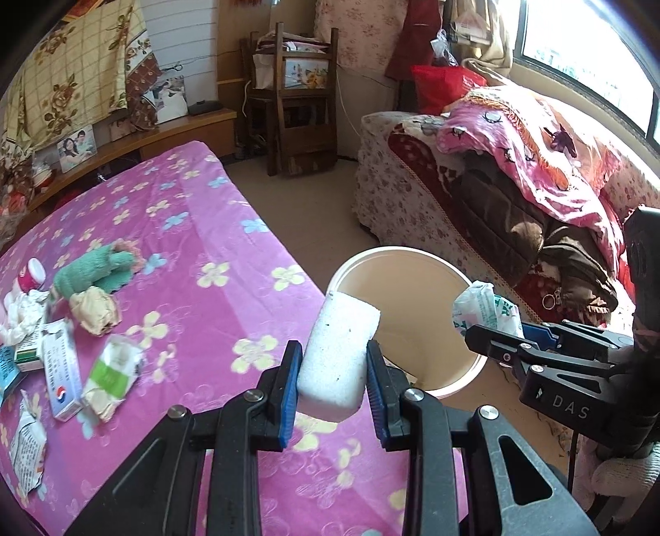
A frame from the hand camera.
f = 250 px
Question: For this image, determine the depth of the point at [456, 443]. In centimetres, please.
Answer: 6.2 cm

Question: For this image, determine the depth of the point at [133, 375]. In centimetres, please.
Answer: 15.4 cm

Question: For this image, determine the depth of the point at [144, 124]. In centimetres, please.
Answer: 88.7 cm

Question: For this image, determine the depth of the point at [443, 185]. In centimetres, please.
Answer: 57.5 cm

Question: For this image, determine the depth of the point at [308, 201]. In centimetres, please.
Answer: 117.7 cm

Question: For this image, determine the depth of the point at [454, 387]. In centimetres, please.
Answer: 27.6 cm

